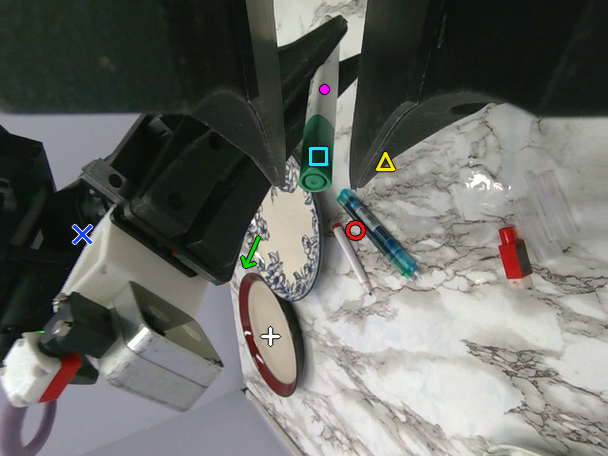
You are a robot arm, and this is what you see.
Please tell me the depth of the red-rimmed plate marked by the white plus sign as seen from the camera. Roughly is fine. Somewhere near 62 centimeters.
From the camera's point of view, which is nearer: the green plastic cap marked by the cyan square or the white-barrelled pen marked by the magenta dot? Pretty sure it's the green plastic cap.
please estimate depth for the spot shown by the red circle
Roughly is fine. Close to 39 centimeters.
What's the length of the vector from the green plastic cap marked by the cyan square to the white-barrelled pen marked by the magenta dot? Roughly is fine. The distance is about 4 centimeters.
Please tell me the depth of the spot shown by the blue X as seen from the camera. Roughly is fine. The depth is 21 centimeters.
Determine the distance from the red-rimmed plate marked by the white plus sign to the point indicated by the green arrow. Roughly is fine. I get 14 centimeters.
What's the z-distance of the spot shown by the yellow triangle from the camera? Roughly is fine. Somewhere near 11 centimeters.
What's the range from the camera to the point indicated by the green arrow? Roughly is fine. It's 68 centimeters away.
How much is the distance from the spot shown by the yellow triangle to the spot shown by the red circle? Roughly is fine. 28 centimeters or so.
